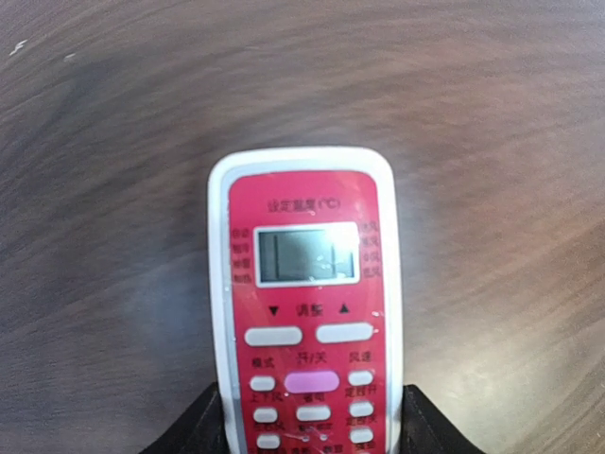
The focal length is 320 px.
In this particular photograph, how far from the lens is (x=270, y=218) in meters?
0.084

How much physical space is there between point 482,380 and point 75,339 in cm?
15.5

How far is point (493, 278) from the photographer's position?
10.2 centimetres

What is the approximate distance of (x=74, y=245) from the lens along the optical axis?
0.098 metres

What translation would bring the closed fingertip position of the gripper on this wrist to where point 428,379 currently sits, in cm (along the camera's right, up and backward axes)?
(4.0, 0.3, -0.5)

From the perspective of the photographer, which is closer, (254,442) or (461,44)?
(254,442)

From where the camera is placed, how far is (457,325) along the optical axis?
0.100 metres

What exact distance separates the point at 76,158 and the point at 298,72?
3.70 inches

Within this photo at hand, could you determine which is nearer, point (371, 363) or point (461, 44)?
point (371, 363)

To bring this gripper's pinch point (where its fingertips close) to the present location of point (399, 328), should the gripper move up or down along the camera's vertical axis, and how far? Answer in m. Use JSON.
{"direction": "up", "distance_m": 0.027}

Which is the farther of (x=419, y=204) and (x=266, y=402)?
(x=419, y=204)

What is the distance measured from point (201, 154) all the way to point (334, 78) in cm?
5.5

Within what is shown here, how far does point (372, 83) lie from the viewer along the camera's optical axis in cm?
10.7

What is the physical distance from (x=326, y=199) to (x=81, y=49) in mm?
139

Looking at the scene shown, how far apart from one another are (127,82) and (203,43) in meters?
0.035

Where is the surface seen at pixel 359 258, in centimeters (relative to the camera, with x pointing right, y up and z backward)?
(1.3, -0.6, -8.3)

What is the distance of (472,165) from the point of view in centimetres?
10.5

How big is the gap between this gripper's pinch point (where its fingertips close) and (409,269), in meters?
0.053

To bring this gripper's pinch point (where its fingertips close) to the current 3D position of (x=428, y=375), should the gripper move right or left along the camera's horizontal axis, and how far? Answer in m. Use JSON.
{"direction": "right", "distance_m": 0.040}

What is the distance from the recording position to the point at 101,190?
10.1 centimetres

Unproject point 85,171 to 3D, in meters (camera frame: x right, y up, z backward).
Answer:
(-0.088, 0.025, -0.101)

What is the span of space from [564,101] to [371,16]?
0.101m

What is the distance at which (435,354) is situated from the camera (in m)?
0.099

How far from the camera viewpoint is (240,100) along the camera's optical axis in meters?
0.105

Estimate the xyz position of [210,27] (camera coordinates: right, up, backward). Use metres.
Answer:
(-0.041, 0.086, -0.107)
